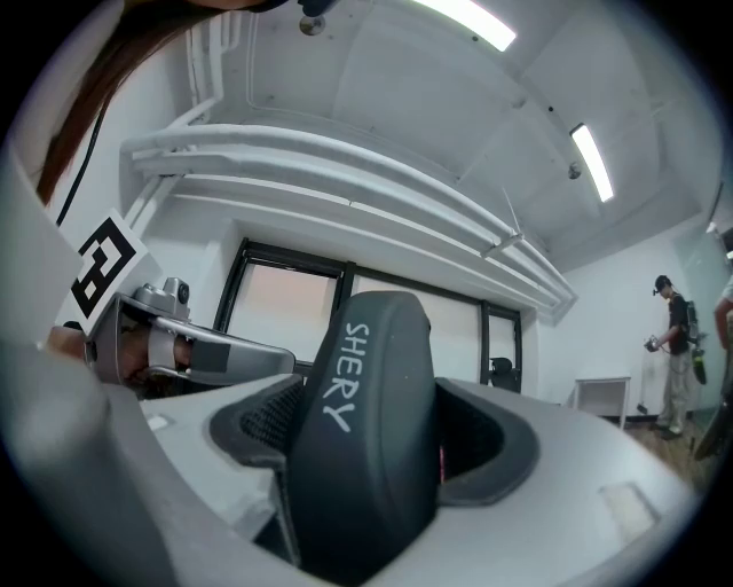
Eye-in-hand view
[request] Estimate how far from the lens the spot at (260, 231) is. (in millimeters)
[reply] About 1122 millimeters.
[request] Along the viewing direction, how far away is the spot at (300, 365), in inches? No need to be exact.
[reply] About 46 inches.
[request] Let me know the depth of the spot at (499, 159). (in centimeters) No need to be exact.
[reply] About 151 centimeters.
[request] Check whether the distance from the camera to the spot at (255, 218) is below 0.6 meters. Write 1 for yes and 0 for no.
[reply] 0
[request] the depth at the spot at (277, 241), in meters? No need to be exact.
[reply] About 1.25 meters.
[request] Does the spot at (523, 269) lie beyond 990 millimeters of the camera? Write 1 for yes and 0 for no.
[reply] 1
